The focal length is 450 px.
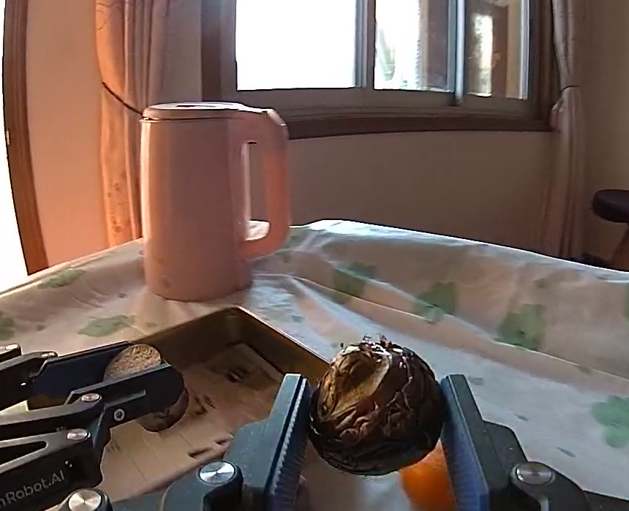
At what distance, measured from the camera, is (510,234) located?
2116 mm

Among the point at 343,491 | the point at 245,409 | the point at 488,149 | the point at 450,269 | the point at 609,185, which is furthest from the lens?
the point at 609,185

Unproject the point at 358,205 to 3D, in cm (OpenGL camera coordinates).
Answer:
(15.3, 17.9, -158.0)

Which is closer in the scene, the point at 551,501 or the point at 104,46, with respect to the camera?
the point at 551,501

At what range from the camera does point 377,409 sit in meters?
0.10

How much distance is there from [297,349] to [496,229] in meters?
1.95

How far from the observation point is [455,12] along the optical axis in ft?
5.46

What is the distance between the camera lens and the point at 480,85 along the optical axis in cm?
188.0

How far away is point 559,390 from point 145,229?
47.0 cm

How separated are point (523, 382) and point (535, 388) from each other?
0.01 metres

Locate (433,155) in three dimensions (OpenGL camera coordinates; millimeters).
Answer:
(465, 402, -1710)

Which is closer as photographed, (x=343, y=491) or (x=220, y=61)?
(x=343, y=491)

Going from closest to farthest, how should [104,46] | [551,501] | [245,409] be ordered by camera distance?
[551,501] → [245,409] → [104,46]

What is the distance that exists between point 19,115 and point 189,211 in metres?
0.80

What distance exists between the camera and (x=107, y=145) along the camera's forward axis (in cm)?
100.6

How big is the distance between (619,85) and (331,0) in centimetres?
169.2

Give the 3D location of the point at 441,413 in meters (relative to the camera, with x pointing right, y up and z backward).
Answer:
(0.030, -0.038, -0.101)

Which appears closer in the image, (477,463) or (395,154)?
(477,463)

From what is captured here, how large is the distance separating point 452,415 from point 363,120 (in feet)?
4.89

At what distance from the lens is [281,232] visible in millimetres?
501

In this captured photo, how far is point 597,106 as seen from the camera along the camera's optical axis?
2060 millimetres

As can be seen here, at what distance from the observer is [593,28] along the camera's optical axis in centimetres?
195.3

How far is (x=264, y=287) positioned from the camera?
531 millimetres
